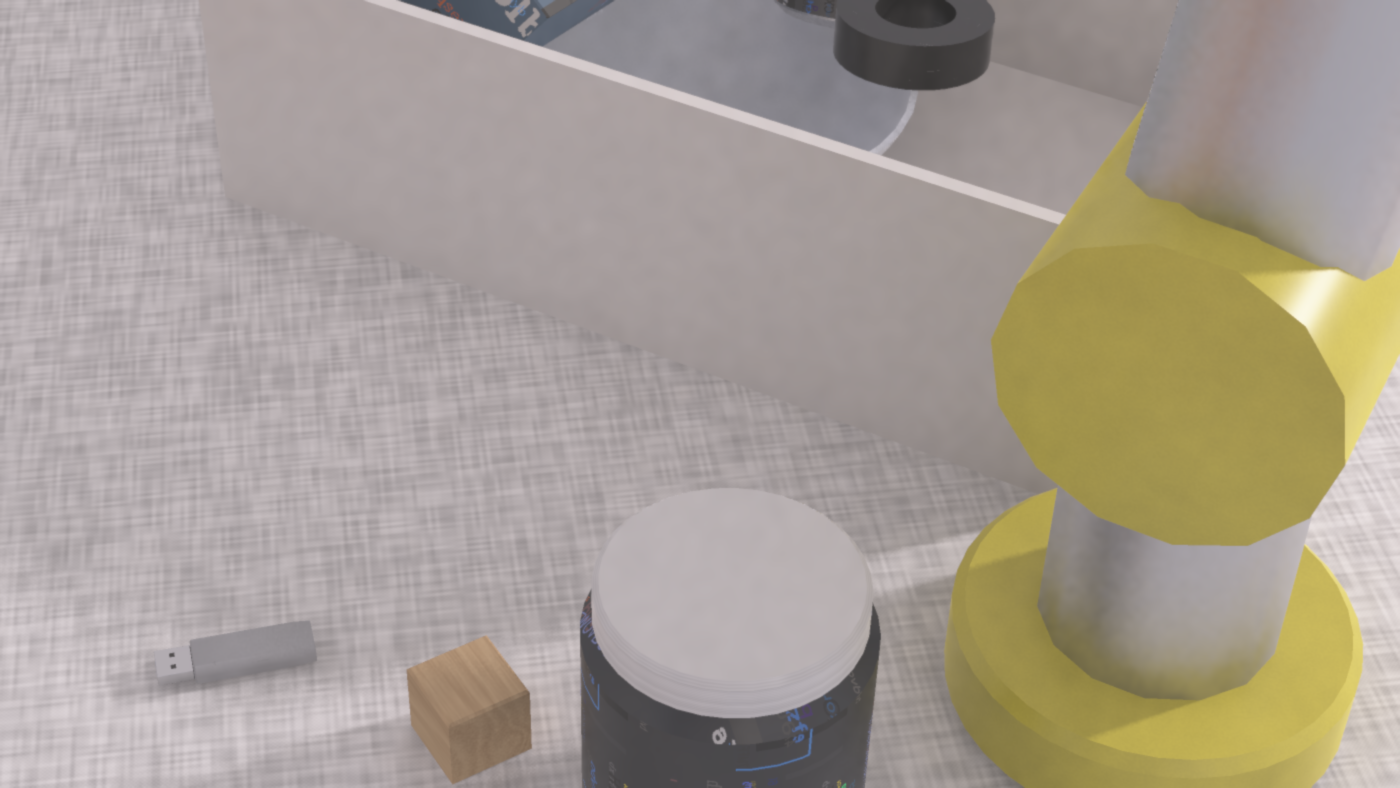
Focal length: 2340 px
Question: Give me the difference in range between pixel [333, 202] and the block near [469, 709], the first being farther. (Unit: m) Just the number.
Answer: 0.216

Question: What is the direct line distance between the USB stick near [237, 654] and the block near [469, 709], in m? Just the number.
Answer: 0.092

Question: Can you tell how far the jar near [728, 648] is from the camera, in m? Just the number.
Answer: 0.644

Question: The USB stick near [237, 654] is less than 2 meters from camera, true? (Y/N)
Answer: Y

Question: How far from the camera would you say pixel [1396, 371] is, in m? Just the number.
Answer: 0.914

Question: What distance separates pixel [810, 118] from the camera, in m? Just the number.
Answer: 1.018

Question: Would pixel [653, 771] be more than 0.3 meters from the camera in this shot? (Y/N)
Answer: Y

